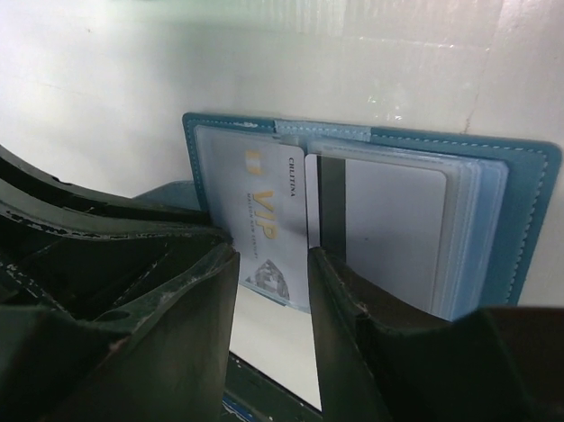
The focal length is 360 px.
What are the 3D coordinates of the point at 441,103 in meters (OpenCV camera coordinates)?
(0.053, -0.035, 0.117)

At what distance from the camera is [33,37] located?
0.247 meters

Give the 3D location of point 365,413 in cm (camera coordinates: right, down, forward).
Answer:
(1.6, 3.9, 6.8)

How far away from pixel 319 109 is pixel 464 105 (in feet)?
0.174

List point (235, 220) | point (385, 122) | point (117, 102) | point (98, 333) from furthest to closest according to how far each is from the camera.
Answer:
1. point (117, 102)
2. point (235, 220)
3. point (385, 122)
4. point (98, 333)

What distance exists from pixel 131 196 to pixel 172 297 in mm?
192

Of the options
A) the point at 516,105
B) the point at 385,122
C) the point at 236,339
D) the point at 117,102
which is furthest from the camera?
the point at 236,339

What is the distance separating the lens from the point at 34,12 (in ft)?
0.768

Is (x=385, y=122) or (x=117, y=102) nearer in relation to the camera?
(x=385, y=122)

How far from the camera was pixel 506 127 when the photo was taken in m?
0.109

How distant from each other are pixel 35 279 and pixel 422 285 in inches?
5.60

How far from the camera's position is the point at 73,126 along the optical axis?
26.4 centimetres

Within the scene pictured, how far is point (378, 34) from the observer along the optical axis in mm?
119

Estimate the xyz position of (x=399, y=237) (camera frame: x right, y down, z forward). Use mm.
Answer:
(44, 10, 133)

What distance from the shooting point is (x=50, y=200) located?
0.146 m

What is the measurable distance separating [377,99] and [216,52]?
0.259 feet

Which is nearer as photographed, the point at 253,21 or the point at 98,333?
the point at 98,333

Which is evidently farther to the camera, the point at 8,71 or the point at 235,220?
the point at 8,71

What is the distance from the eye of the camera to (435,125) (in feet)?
0.394

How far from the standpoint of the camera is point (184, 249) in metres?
0.176

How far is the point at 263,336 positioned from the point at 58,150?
0.232 m

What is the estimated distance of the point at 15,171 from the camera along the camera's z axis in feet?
0.450
